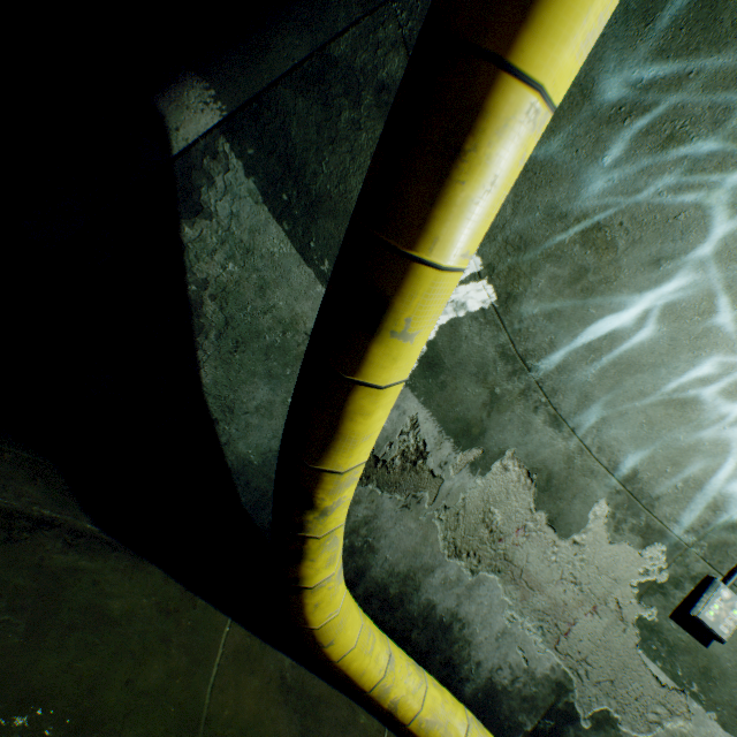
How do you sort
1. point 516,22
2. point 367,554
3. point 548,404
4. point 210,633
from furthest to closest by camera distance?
point 548,404 > point 367,554 > point 210,633 > point 516,22

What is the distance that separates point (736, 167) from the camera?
2.19 metres

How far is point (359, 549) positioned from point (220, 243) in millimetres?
2544

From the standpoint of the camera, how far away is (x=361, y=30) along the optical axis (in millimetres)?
1641

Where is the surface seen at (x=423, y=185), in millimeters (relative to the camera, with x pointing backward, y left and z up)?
(-1008, -150, 499)

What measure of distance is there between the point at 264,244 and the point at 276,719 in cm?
281

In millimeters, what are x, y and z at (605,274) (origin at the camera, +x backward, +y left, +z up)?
(-2787, -1790, 710)

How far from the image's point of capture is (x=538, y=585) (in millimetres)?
3400

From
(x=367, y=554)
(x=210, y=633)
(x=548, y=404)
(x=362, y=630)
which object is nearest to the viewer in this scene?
(x=210, y=633)

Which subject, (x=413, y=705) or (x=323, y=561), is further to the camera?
(x=413, y=705)

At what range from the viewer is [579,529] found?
3461 mm

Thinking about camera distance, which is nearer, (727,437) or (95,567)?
(95,567)

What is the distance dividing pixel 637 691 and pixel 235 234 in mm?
4733

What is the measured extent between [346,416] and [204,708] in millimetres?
1874

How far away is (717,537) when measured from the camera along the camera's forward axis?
329 centimetres

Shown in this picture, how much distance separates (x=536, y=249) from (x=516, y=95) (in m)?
1.97

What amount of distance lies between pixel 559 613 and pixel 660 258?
314 cm

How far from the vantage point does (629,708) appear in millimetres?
3141

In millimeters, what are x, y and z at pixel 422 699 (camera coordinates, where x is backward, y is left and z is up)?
(-2838, -412, -2550)

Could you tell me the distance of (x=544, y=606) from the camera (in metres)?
3.38

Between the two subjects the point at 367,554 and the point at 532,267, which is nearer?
the point at 532,267

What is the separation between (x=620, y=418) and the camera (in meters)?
3.35

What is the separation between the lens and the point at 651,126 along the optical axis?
7.00 ft
